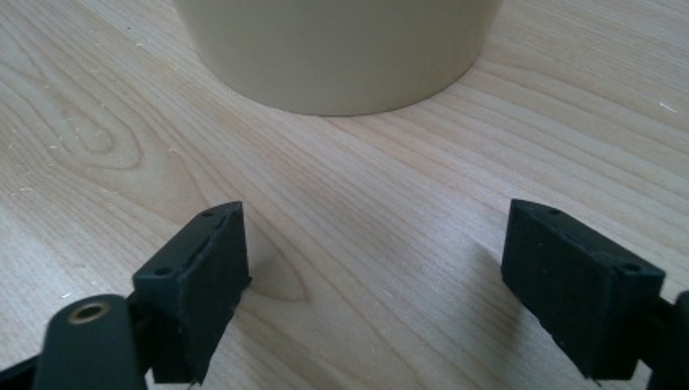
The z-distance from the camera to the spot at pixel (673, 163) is 12.2 centimetres.
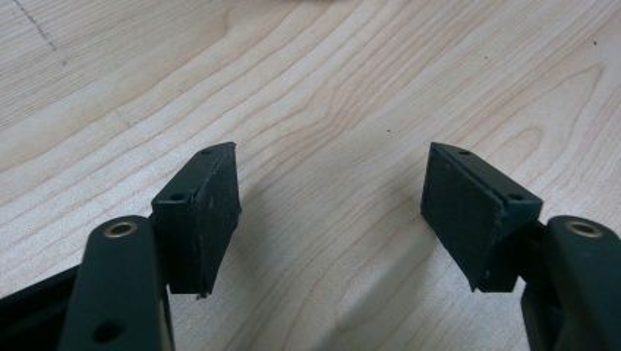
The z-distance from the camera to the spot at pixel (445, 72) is 13.4 centimetres.
